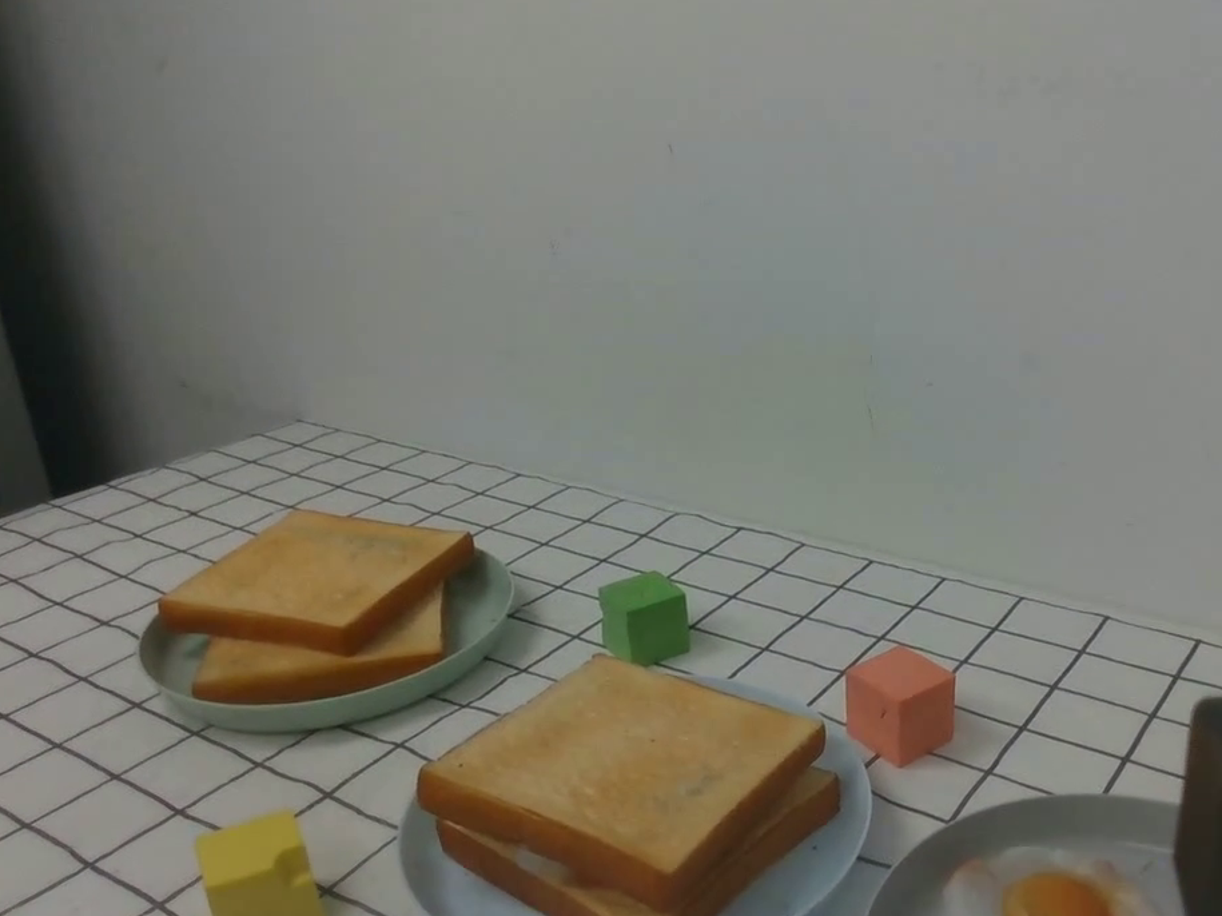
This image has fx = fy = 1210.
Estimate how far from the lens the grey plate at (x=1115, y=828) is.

around 18.9 inches

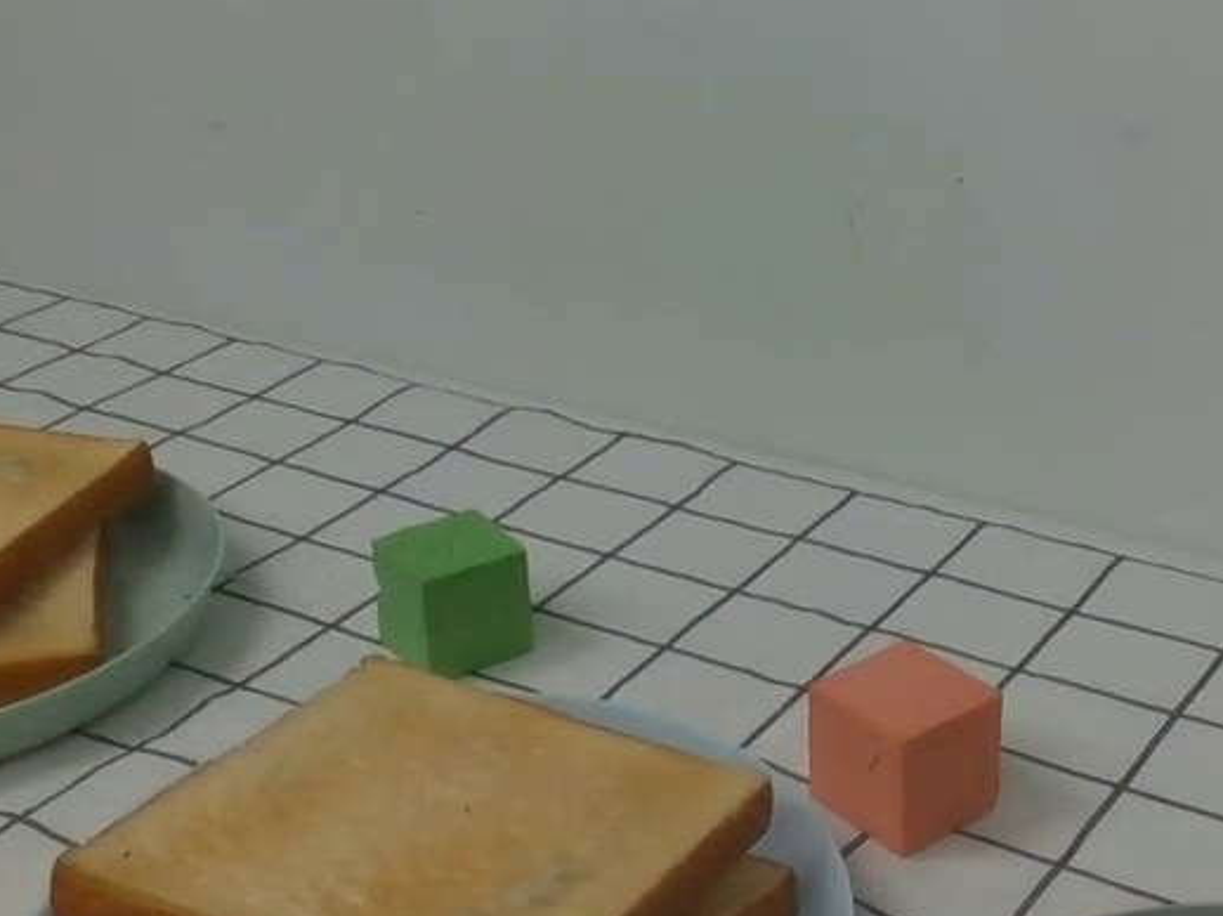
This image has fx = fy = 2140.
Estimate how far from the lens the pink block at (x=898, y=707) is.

around 21.2 inches

